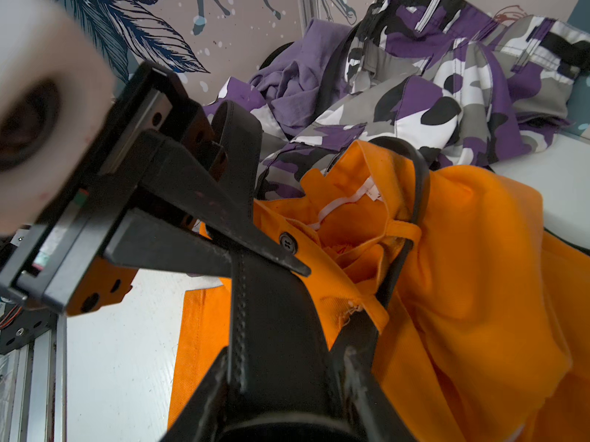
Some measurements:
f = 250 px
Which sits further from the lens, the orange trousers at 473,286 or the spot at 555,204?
The spot at 555,204

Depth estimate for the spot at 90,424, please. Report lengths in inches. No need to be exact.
10 in

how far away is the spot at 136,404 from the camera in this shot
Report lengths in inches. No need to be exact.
10 in

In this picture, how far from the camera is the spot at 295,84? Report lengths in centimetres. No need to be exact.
44 cm

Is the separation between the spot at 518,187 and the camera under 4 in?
No

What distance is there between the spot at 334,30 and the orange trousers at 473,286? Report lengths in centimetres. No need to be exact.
48 cm

